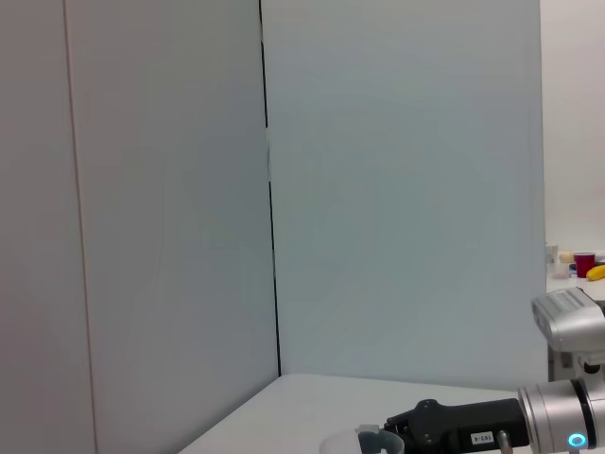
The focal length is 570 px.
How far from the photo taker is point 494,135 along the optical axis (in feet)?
2.54

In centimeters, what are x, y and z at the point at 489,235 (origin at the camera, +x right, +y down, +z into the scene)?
(26.3, 0.7, 79.0)

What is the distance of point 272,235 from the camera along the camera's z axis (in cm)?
90.1

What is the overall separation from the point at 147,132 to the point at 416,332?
472 mm

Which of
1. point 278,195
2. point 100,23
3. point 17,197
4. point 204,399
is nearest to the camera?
point 17,197

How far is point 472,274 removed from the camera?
2.637ft

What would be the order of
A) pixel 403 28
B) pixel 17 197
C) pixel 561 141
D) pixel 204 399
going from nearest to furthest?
pixel 17 197 < pixel 204 399 < pixel 403 28 < pixel 561 141

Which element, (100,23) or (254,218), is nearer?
(100,23)

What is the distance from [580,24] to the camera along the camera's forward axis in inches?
82.34

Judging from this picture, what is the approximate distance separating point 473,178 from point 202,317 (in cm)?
40.7

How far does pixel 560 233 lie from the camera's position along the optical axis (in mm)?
2192

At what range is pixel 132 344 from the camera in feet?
1.99

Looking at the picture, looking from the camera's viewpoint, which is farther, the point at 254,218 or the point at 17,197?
the point at 254,218

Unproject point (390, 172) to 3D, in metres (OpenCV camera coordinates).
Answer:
(0.136, -0.082, 0.829)

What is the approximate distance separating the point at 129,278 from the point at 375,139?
16.18 inches

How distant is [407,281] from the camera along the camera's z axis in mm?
836

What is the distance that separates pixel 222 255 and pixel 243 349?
0.477ft

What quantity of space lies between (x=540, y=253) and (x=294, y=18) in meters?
0.48

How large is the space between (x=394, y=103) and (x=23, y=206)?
520 mm

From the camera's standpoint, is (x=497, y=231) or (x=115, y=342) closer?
(x=115, y=342)

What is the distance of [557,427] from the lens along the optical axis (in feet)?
1.49

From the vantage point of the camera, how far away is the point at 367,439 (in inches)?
19.41

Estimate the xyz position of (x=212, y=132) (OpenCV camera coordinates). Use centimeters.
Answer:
(-10.9, -12.5, 74.6)
